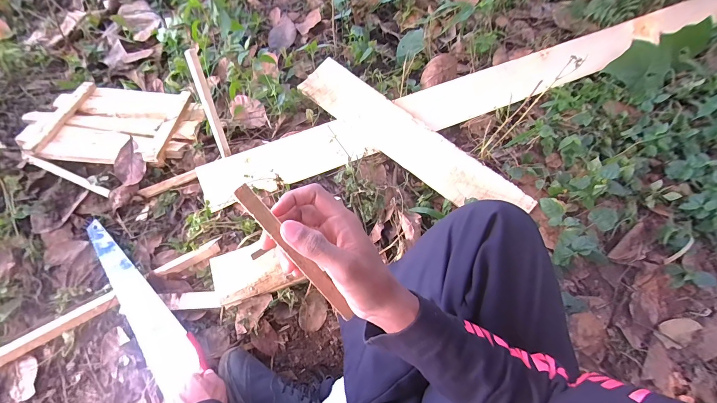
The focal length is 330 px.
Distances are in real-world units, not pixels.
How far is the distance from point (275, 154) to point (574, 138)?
630mm

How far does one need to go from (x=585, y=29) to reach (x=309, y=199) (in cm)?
94.7

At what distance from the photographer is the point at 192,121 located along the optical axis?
2.631 ft

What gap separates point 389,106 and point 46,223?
30.25 inches

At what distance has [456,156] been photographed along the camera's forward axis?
715mm

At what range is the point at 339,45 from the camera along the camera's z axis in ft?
2.754

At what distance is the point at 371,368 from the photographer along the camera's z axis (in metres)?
0.477

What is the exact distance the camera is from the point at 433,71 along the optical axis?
0.808m

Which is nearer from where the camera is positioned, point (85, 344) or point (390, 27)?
point (85, 344)

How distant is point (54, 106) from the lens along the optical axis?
30.52 inches

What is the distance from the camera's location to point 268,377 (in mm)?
530

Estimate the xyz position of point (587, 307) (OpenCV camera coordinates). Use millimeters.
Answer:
(445, 205, 635)

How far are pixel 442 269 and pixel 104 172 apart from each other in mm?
743

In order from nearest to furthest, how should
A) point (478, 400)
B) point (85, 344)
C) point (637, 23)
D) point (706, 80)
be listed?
point (478, 400) → point (85, 344) → point (706, 80) → point (637, 23)

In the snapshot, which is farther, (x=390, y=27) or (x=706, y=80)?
(x=390, y=27)

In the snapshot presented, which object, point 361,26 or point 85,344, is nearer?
point 85,344

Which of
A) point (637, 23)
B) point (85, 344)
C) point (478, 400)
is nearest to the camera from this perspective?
point (478, 400)

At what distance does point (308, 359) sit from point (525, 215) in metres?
0.456

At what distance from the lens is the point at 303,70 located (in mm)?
815

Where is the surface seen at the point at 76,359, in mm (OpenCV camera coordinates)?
(-506, 284, 587)

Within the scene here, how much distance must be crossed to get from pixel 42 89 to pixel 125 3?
15.46 inches

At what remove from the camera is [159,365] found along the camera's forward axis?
21.95 inches

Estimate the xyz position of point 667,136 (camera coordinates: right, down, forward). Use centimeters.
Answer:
(64.5, -13.5, 68.1)
